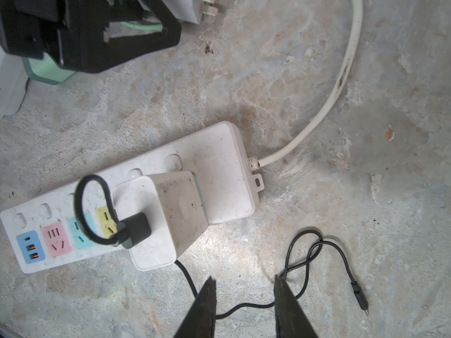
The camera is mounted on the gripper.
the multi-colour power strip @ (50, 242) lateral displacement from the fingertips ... left by 8.9 inches
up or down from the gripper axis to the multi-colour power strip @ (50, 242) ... down
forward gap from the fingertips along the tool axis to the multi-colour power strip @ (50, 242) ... 4.0 inches
